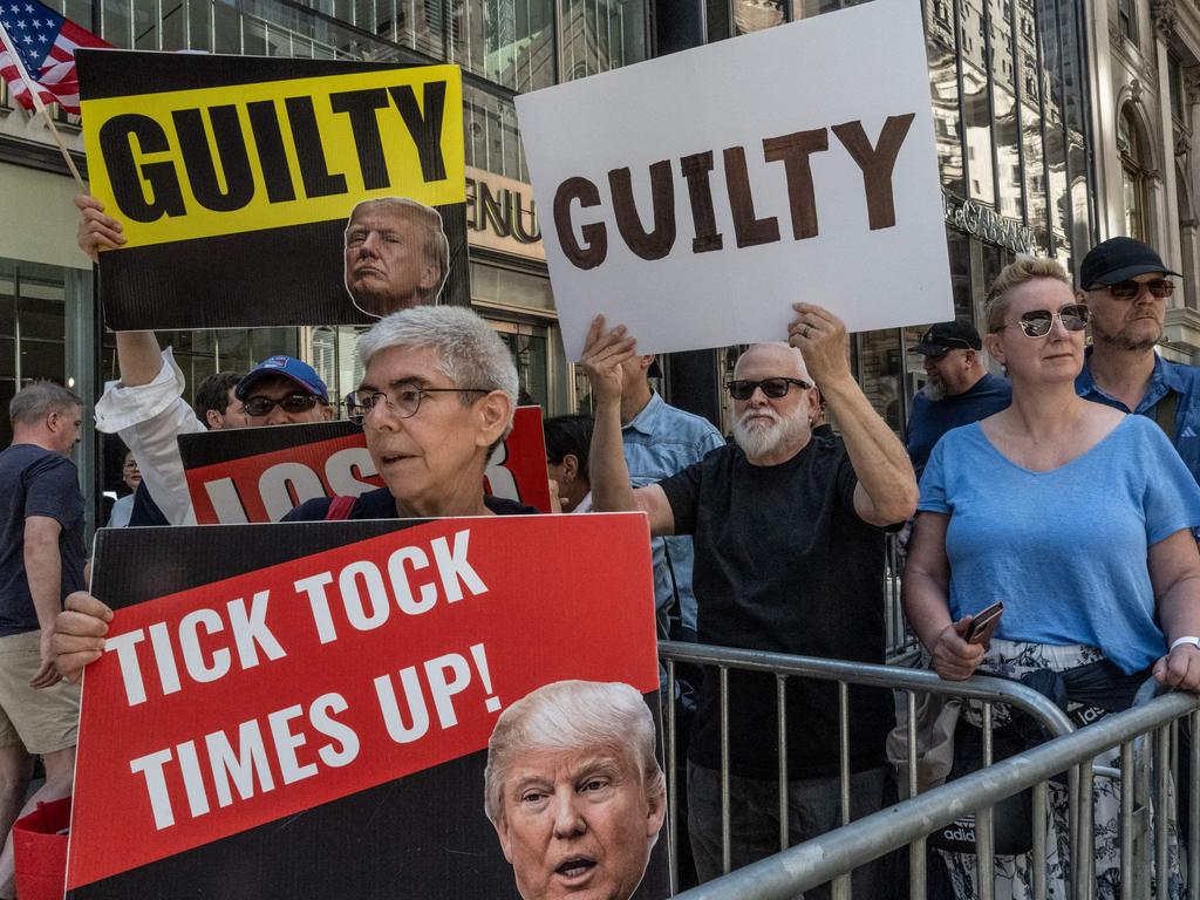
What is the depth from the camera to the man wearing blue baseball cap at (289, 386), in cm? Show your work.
Opposite edges: (235, 393), (329, 393)
True size parallel to the image plane ≈ 27.5 cm
Size in pixels = 329 - 235 = 94 px
Focal length ≈ 1050 px
Depth = focal length * true size / size in pixels = 1050 * 27.5 / 94 = 307.2 cm
